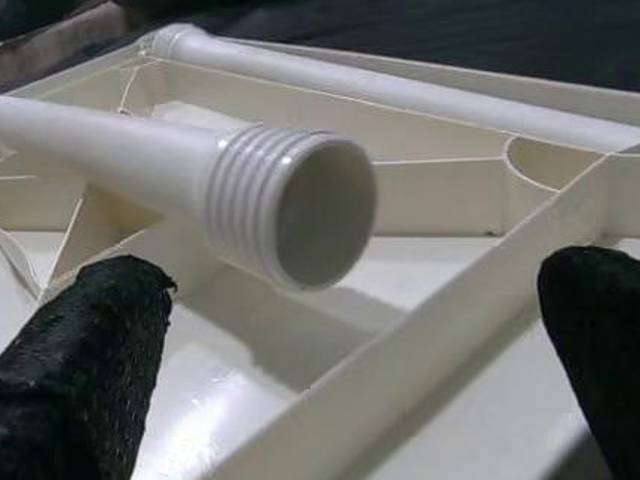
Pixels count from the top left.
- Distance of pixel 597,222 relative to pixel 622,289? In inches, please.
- About 4.4 inches.
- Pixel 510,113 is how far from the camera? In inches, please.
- Roughly 9.3 inches from the viewpoint.
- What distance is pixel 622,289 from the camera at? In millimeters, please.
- Around 79 millimeters.
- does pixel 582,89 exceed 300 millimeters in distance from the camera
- no
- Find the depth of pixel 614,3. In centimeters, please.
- Its depth is about 40.7 centimeters.
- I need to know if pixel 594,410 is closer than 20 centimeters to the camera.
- yes
